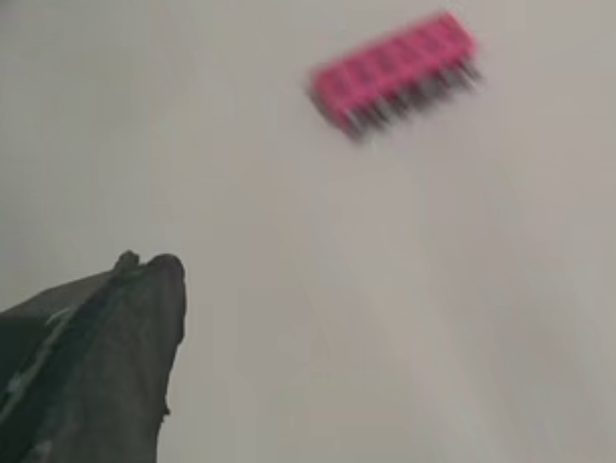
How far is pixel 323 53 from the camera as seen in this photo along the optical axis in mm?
227

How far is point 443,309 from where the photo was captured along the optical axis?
190 mm

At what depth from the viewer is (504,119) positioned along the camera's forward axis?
21.4 centimetres

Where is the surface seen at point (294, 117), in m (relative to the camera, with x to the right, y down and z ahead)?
(-0.003, -0.031, 0.218)

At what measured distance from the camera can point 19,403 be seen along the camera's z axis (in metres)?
0.065

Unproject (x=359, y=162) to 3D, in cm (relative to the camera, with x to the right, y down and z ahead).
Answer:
(1.4, -1.9, 21.1)

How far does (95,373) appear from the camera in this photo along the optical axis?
0.243 feet

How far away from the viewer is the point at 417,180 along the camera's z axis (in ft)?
0.680

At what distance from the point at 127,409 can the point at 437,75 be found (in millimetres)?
161

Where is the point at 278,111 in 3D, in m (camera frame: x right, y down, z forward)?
(-0.008, -0.033, 0.219)

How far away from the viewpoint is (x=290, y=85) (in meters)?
0.222

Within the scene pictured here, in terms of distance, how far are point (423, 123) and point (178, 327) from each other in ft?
0.415

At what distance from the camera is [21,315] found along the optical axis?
76 millimetres

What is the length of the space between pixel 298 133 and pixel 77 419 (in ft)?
0.500

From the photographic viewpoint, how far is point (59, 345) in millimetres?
71
